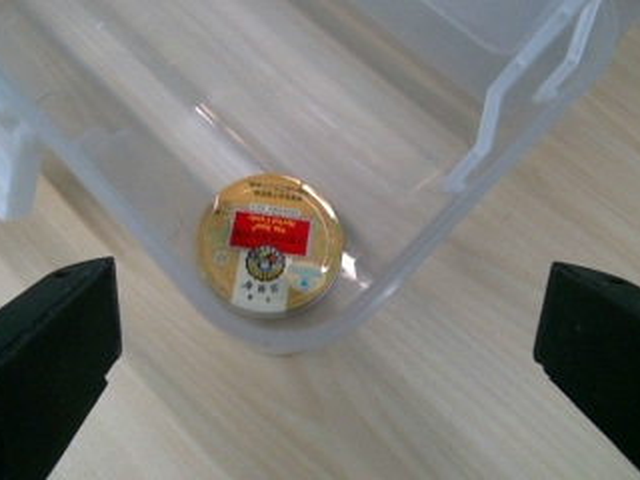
i need the depth for the red label
No need to be exact. Answer: I'd estimate 21 cm.
Quick sanity check: the box at 421,255 more than 10 cm out from the camera? Write 1 for yes and 0 for no. Answer: 1
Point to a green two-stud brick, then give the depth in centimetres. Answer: I can't find the green two-stud brick in this picture.
